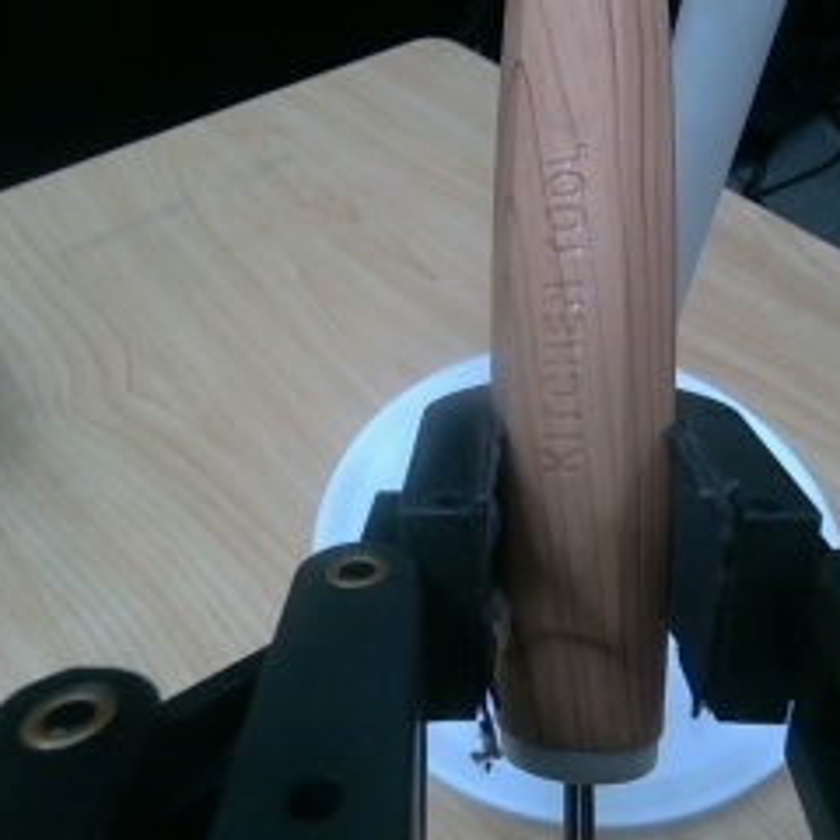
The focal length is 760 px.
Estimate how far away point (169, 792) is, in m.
0.06
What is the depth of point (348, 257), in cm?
42.4
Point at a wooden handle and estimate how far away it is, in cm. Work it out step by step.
Location: (586, 166)
Edges: (495, 392), (673, 392)
Apparent size = 673 − 495 = 178 px
Actual size ≈ 2.2 cm
Depth = focal length × actual size / apparent size = 760 × 2.2 / 178 = 9.4 cm
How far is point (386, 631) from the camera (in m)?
0.06
